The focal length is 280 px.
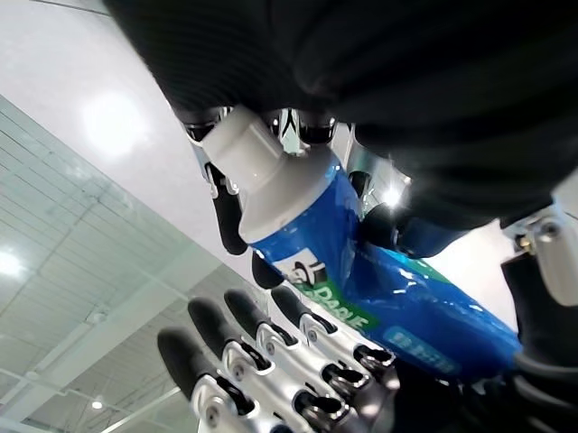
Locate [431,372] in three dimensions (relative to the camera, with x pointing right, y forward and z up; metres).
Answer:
(0.061, 0.128, -0.062)

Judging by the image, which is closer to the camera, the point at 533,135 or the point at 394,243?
the point at 533,135

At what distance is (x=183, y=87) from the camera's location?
0.074 meters

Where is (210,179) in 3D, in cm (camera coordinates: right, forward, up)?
(-3.8, 12.8, 2.5)

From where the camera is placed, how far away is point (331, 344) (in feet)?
0.555

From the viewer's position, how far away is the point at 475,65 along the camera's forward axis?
0.147 ft

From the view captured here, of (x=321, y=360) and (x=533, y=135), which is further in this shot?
(x=321, y=360)

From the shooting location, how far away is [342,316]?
121mm

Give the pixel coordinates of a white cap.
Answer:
(257,171)

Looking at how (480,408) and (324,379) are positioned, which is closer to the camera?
(480,408)

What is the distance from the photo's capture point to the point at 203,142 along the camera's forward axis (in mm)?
94

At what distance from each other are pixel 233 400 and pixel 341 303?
0.062 m

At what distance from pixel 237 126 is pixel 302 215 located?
0.034m

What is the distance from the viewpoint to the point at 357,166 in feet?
0.445

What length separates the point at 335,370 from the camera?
15.6 cm

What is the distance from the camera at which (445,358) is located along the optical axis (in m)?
0.123

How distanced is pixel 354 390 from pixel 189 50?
15.7 cm

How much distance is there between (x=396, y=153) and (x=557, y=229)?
0.084 metres
